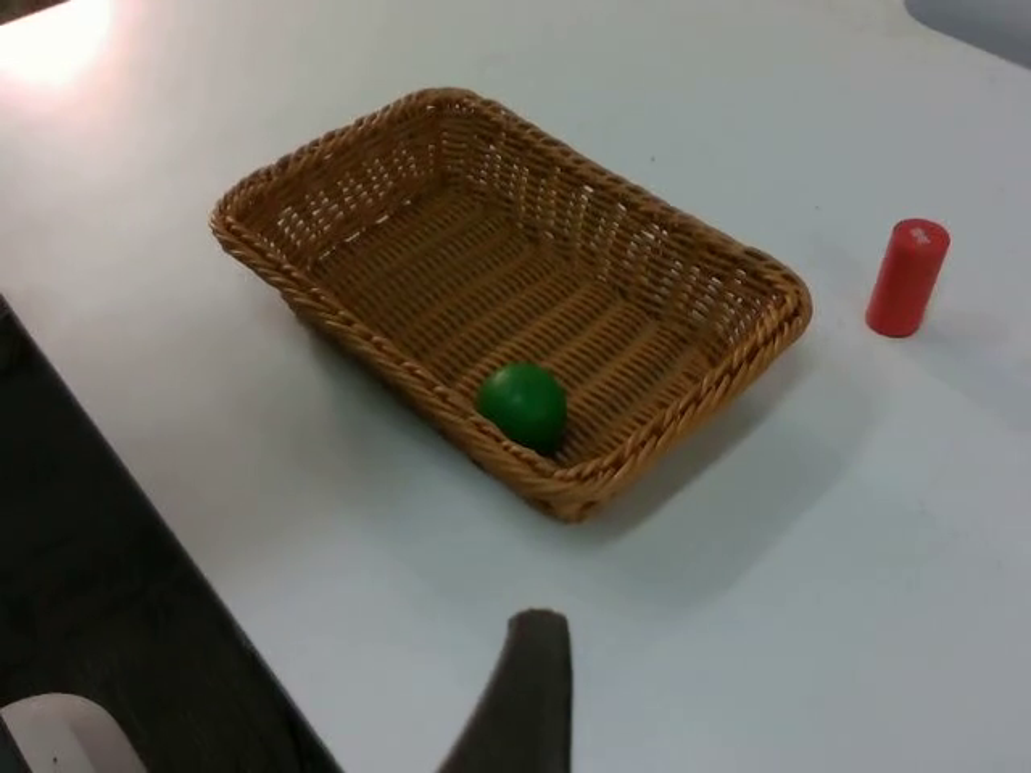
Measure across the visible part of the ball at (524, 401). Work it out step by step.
Actual span: about 4.5 cm
Edge pixels: (493, 374), (564, 435)
Span in the image = sqrt((564 - 493)^2 + (435 - 374)^2) = 94 px
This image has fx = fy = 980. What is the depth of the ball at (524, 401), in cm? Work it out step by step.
Distance = focal length * actual span / span in the image = 980 * 4.5 / 94 = 46.9 cm
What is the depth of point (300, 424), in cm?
51.7
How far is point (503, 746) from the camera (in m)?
0.086
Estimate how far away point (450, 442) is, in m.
0.504
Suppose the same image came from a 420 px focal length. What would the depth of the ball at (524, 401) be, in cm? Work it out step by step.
Distance = focal length * actual span / span in the image = 420 * 4.5 / 94 = 20.1 cm
